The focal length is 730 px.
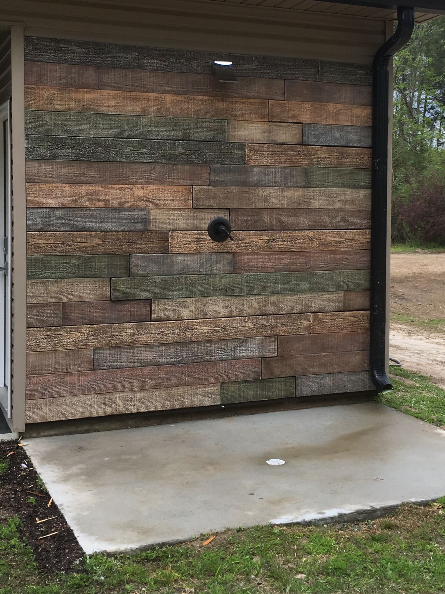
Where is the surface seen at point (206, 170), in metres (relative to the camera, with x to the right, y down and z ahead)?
(-0.10, -0.79, 4.55)

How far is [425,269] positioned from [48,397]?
1378 centimetres

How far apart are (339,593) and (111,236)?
95.7 inches

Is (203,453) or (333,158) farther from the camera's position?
(333,158)

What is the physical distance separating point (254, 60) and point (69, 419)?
8.20 feet

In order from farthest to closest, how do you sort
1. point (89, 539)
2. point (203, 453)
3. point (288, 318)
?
point (288, 318), point (203, 453), point (89, 539)

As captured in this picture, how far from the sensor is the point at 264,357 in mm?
4835

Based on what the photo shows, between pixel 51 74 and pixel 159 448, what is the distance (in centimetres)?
220

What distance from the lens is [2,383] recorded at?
528 cm

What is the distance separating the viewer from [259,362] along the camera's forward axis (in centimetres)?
482

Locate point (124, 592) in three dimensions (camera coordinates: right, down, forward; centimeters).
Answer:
(-34, 103, 266)

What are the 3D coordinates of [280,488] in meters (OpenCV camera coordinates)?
(0.28, 0.92, 3.61)

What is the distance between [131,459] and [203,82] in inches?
89.7

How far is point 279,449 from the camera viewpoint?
417 cm

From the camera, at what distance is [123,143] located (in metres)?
4.32

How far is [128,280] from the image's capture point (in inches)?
174

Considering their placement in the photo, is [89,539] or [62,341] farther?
[62,341]

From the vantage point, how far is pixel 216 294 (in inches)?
183

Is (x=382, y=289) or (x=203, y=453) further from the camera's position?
(x=382, y=289)

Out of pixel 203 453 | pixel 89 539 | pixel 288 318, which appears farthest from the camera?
pixel 288 318

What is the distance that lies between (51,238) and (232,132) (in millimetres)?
1318

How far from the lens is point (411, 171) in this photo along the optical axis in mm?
25008

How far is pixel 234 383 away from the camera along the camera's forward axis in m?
4.76
